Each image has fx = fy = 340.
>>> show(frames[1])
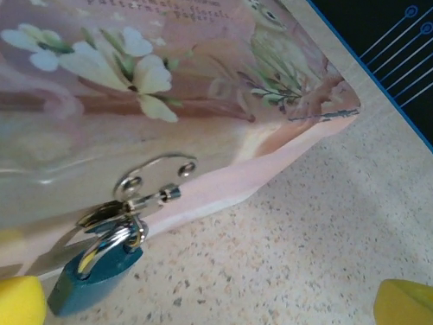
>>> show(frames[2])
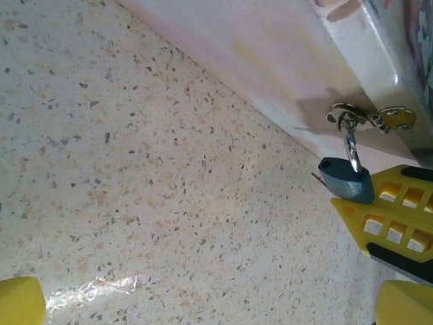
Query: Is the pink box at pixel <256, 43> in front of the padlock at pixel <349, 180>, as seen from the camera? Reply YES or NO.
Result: YES
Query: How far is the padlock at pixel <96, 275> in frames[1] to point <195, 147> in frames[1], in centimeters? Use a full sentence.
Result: The real-world distance between the padlock at pixel <96, 275> in frames[1] and point <195, 147> in frames[1] is approximately 4.9 centimeters.
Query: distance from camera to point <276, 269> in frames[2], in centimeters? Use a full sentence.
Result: The z-distance from the camera to point <276, 269> in frames[2] is 23.2 centimeters.
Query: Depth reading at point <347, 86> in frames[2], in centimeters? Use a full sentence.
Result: In camera coordinates, point <347, 86> in frames[2] has a depth of 13.5 centimeters.
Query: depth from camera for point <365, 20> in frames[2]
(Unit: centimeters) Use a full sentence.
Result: Relative to the camera, point <365, 20> in frames[2] sits at a depth of 9.9 centimeters.
